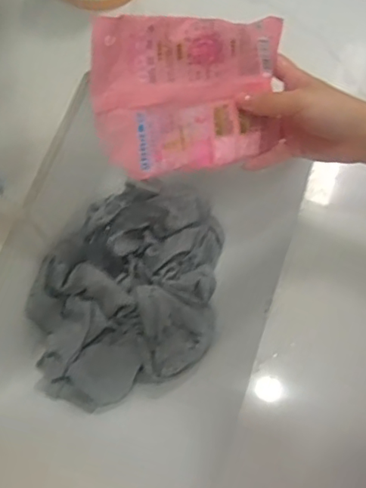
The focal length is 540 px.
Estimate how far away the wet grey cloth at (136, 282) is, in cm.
63.6
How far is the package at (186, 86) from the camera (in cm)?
42.7
